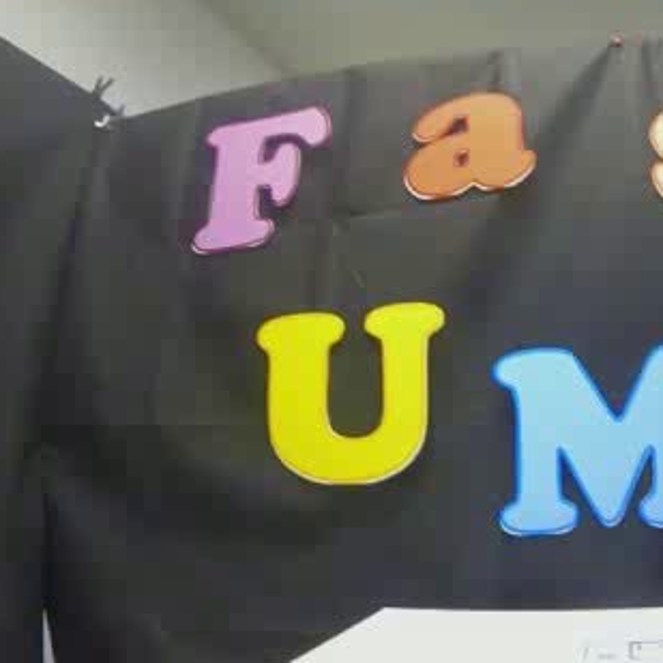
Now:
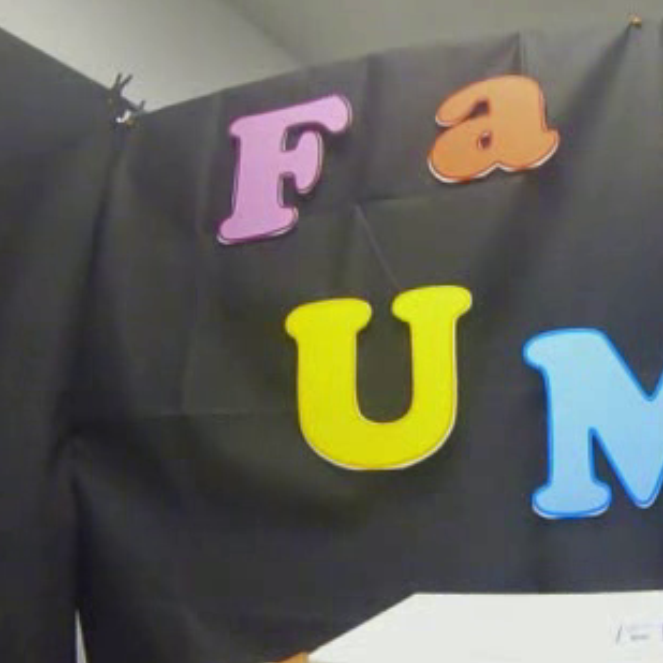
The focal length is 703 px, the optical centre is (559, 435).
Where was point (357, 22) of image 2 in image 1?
[340, 33]
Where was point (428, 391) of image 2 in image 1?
[398, 407]
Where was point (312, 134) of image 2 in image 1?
[290, 146]
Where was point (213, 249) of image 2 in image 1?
[187, 259]
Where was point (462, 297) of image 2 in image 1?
[434, 314]
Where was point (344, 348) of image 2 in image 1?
[315, 363]
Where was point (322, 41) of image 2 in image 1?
[305, 52]
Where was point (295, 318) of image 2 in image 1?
[267, 331]
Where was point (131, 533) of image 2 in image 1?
[100, 541]
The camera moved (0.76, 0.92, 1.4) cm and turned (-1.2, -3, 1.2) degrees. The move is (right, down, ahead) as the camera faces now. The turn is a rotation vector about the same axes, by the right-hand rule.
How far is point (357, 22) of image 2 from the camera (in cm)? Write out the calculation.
Match in image 1: (340, 33)
Lens distortion: too large to triangulate
Depth ≈ 241.9 cm
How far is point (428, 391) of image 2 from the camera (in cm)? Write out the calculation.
Match in image 1: (398, 407)
Lens distortion: too large to triangulate
Depth ≈ 104.4 cm
